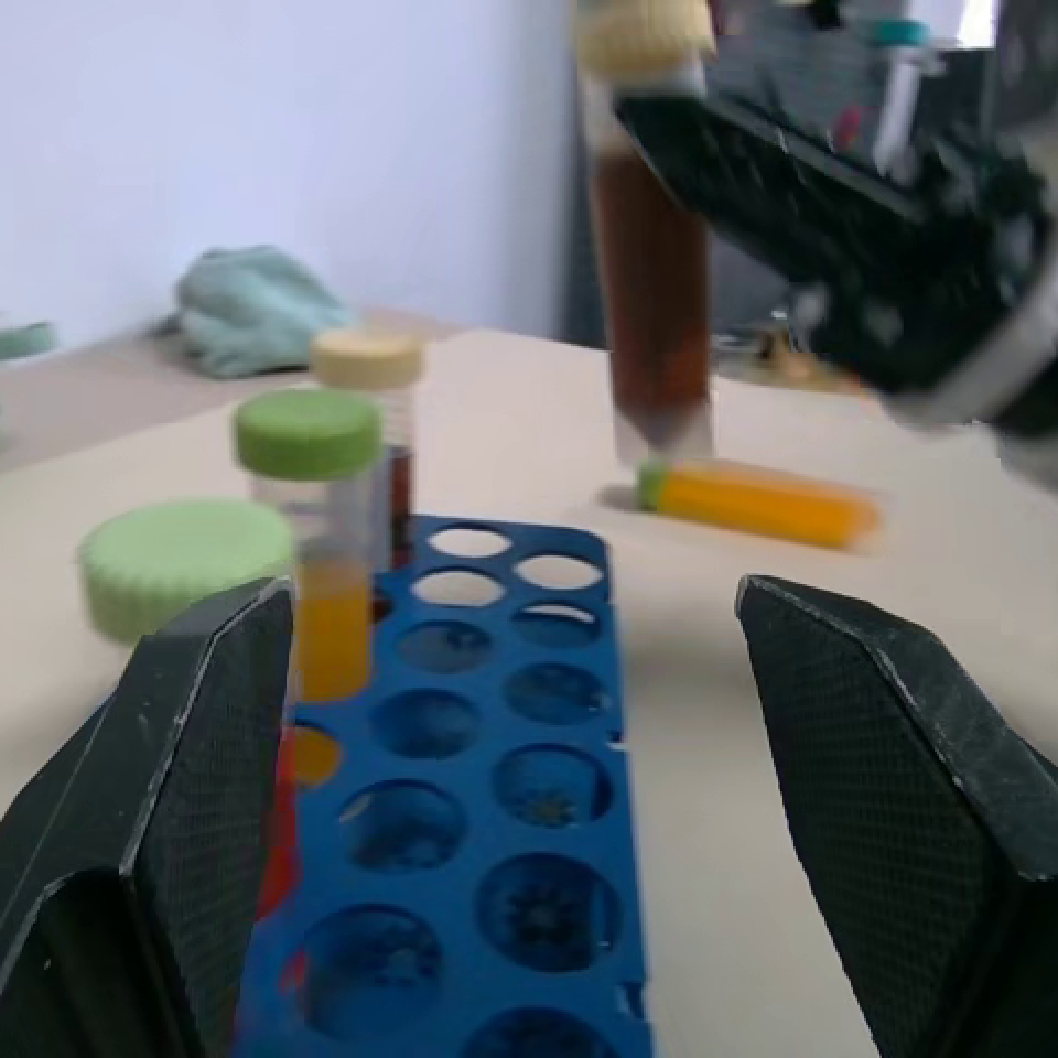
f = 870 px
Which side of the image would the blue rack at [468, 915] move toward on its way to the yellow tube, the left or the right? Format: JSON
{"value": "right"}

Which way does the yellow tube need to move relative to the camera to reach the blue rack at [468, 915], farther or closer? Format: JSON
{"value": "closer"}

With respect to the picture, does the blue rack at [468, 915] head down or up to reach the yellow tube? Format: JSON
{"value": "up"}

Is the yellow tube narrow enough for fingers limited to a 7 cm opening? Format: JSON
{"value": true}

